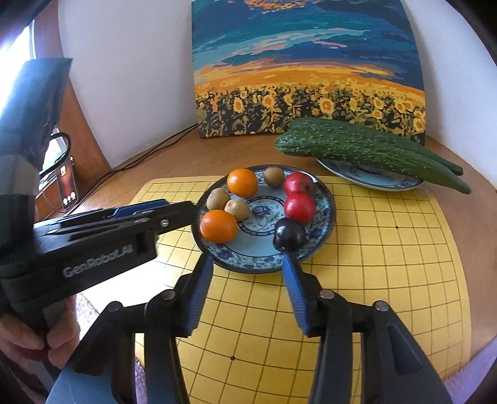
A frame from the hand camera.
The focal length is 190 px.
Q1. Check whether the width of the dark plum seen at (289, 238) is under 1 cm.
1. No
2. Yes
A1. 1

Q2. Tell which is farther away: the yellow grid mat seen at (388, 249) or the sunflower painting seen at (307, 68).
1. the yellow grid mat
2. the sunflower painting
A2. 2

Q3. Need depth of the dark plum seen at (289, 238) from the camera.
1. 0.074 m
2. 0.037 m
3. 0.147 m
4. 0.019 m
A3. 3

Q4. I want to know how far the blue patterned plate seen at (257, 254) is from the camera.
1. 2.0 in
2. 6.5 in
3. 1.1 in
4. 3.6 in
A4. 2

